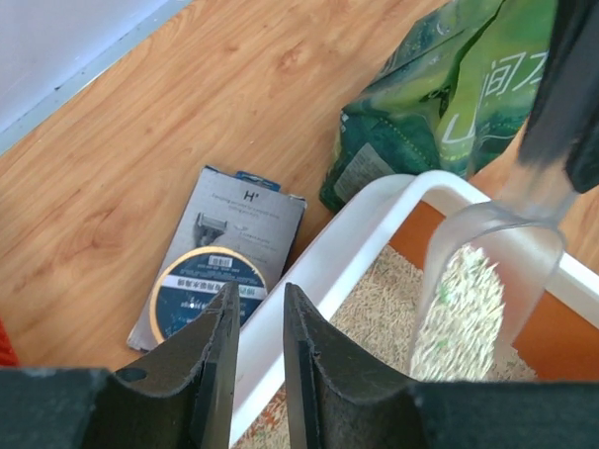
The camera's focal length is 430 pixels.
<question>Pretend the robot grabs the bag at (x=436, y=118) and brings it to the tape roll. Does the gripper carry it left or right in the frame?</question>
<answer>Left</answer>
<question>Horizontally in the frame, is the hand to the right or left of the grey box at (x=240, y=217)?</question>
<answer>Right</answer>
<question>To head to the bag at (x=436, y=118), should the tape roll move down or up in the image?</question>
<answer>Up</answer>
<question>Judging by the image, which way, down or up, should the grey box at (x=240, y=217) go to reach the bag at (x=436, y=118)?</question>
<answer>Up</answer>
